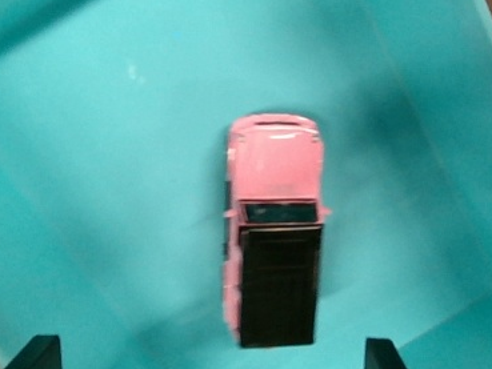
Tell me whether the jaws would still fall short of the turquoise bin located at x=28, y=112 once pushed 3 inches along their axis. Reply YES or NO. YES.
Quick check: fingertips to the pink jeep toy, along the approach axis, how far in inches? About 4.3 inches.
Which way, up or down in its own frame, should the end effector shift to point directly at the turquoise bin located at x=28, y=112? Move up.
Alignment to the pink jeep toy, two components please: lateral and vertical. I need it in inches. 0.9 inches right and 0.8 inches up.
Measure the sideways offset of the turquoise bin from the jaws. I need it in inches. My estimate is 4.3 inches left.
